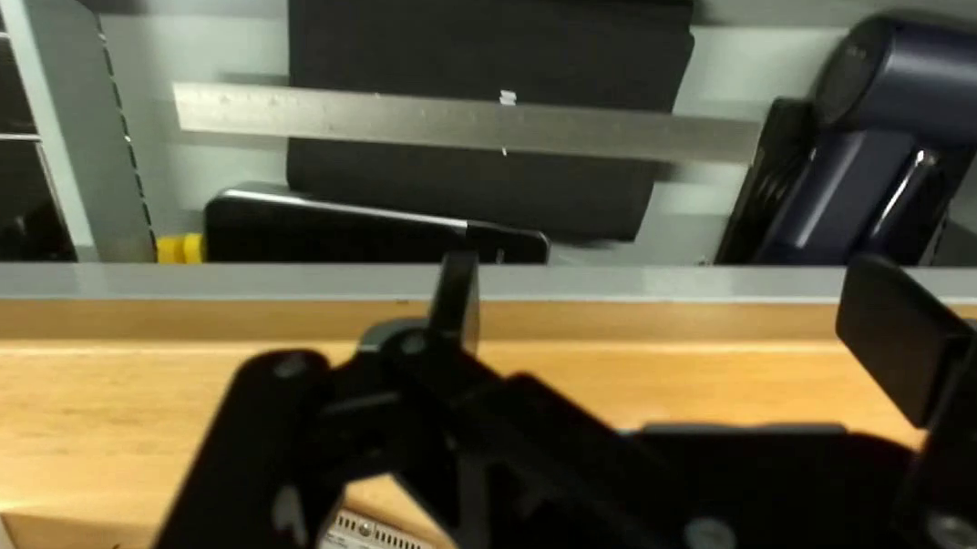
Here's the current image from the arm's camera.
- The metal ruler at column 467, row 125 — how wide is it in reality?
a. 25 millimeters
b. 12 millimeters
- a. 25 millimeters
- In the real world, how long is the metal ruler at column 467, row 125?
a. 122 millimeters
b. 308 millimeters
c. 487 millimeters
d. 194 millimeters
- b. 308 millimeters
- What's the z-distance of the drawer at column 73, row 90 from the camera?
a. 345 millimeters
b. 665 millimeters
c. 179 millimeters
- a. 345 millimeters
